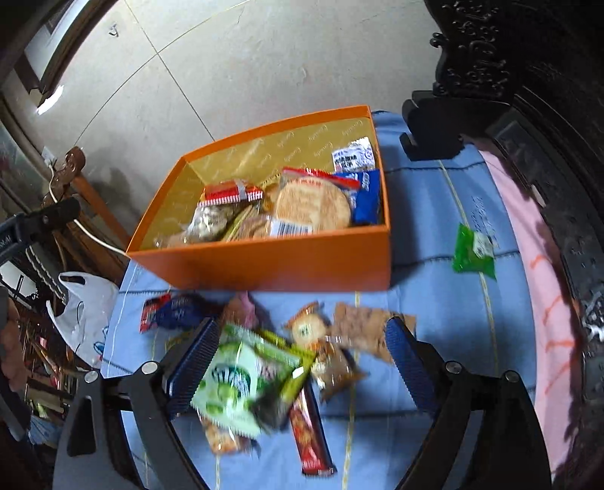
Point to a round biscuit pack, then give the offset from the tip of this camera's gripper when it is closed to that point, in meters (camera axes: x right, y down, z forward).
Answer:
(311, 205), offset (0.007, -0.084, 0.085)

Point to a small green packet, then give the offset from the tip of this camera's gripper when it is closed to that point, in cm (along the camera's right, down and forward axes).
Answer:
(473, 250), offset (18.3, -4.2, 7.1)

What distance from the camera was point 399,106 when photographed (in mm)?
331

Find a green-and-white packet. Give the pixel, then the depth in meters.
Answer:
[234, 380], 0.192 meters

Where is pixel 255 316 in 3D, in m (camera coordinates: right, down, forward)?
(-0.053, 0.068, 0.252)

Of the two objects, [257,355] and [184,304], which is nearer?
[257,355]

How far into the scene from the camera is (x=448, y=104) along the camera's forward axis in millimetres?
234

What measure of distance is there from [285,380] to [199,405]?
0.304 ft

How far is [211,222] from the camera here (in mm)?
308

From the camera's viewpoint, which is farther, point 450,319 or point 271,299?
point 271,299

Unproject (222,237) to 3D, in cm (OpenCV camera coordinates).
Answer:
(-11.6, -2.7, 32.3)

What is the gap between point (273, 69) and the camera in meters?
0.297

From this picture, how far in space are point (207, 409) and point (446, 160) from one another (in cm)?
47.6

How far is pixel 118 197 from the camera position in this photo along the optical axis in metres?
0.601

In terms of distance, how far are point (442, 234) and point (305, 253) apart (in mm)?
186

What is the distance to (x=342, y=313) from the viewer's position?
0.752 feet

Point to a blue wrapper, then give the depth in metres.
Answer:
(366, 199), 0.238 metres

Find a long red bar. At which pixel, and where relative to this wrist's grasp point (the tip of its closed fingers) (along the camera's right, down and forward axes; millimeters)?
(311, 437), offset (8, 140, 47)

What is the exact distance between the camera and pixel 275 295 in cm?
28.5

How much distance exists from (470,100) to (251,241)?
0.365 meters

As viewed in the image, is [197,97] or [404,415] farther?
[197,97]

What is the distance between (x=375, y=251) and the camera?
174 millimetres
